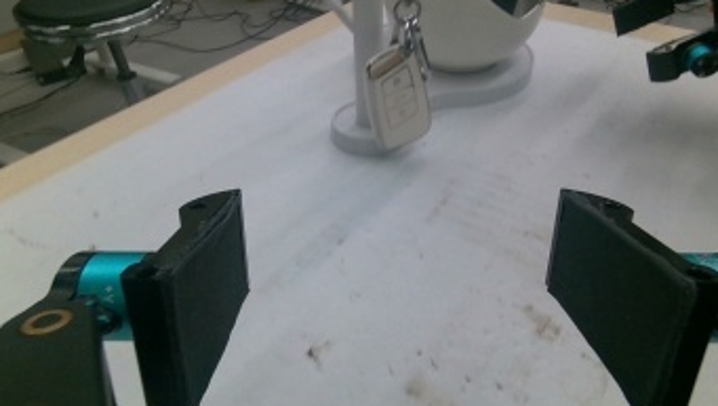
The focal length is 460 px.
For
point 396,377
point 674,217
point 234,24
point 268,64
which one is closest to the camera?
point 396,377

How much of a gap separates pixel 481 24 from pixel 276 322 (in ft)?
0.871

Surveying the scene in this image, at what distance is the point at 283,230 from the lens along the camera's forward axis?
0.929 feet

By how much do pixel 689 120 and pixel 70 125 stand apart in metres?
1.767

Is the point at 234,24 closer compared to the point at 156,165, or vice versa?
the point at 156,165

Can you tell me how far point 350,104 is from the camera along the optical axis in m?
0.371

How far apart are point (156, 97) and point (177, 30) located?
1959 millimetres

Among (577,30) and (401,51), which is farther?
(577,30)

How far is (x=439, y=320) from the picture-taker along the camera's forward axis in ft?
0.761

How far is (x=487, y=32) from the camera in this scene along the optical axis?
353 mm

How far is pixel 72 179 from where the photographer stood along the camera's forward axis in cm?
32.6

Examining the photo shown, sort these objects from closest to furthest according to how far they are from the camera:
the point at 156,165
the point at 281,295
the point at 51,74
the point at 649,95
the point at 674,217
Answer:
the point at 281,295 < the point at 674,217 < the point at 156,165 < the point at 649,95 < the point at 51,74

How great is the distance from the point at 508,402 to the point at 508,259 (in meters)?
0.086

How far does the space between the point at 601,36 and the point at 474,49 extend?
22.3 centimetres

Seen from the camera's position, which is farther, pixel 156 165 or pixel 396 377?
pixel 156 165

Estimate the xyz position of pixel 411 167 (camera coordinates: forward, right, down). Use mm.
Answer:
(328, 38, -25)

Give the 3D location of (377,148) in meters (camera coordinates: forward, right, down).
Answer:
(0.333, 0.014, -0.040)

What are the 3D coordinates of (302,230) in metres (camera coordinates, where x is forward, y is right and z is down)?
(0.283, -0.035, 0.017)

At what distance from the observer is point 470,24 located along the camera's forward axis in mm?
349

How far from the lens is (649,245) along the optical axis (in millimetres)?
78

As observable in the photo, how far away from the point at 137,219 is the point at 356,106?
17.1 centimetres

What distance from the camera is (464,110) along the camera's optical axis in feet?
1.264

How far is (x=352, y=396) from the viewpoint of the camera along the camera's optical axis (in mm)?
203
